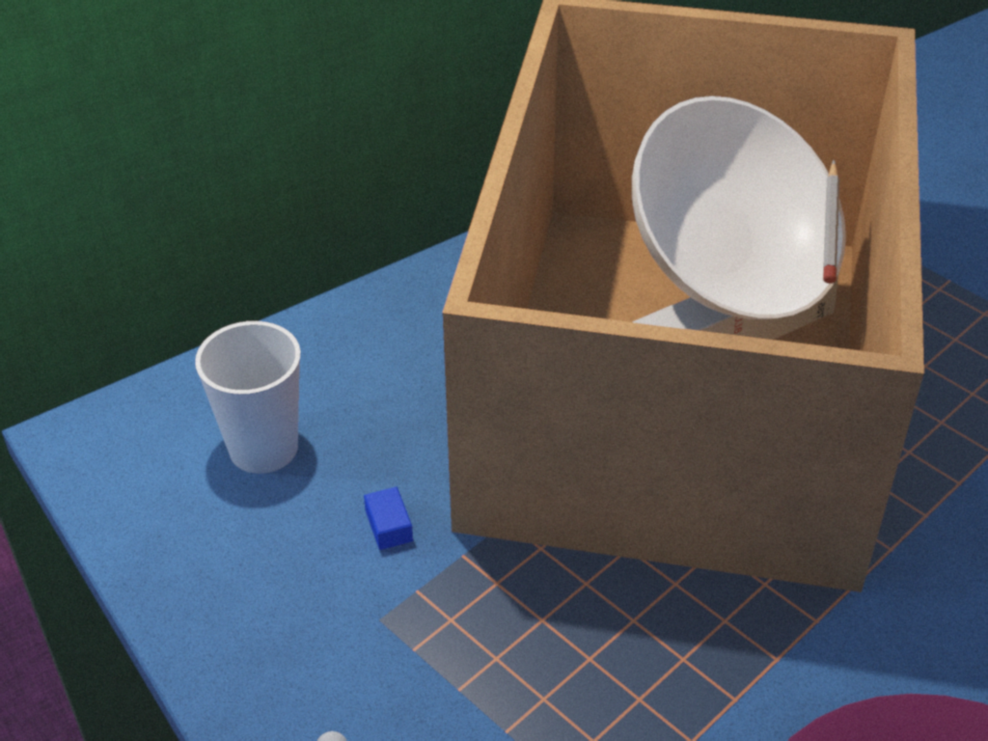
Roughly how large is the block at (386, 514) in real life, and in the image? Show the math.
Physical size ≈ 4.2 cm
Opposite edges: (379, 491), (397, 545)
Size in the image = √((397 − 379)² + (545 − 491)²) = 57 px
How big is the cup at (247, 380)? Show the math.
Physical size ≈ 11.5 cm
Opposite edges: (247, 322), (247, 471)
Size in the image = 471 − 322 = 149 px
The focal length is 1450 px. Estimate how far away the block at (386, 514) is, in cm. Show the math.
Depth = focal length × physical size / size in the image = 1450 × 4.2 / 57 = 106.8 cm
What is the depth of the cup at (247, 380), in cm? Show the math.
Depth = focal length × physical size / size in the image = 1450 × 11.5 / 149 = 111.9 cm
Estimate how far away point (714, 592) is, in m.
1.036
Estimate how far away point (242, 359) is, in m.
1.111
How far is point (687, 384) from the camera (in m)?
0.926
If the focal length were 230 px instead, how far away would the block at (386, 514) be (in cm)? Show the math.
Depth = focal length × physical size / size in the image = 230 × 4.2 / 57 = 16.9 cm
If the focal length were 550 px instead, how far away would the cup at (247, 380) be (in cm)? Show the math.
Depth = focal length × physical size / size in the image = 550 × 11.5 / 149 = 42.4 cm
